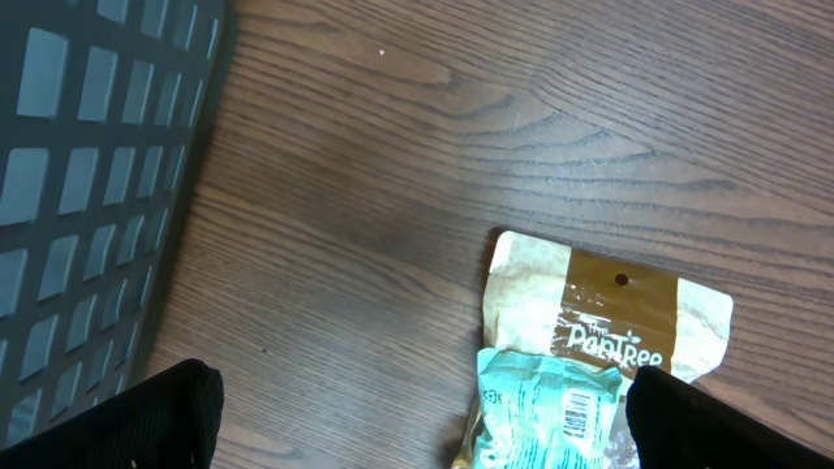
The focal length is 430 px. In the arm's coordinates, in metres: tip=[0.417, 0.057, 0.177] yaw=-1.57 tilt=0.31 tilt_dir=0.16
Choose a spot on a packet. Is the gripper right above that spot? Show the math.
Packet: at (549, 401)
Spot straight below the gripper: (432, 245)
Gap right in the image ≈ 0.067 m
Gap up in the image ≈ -0.079 m
Image right, in the arm's axes = (cos(yaw), sin(yaw)) = (cos(-1.57), sin(-1.57)) = (0.001, -1.000)
Image up, in the arm's axes = (-sin(yaw), cos(yaw)) = (1.000, 0.001)
Move = gap right * image right + gap up * image up = 0.067 * (0.001, -1.000) + (-0.079) * (1.000, 0.001) = (-0.079, -0.067) m
Goal = tip + move = (0.417, 0.057) + (-0.079, -0.067) = (0.338, -0.010) m
Length of the move = sqrt((-0.079)^2 + (-0.067)^2) = 0.104 m
Lined up (within 0.02 m)? 0.104 >= 0.02, so no
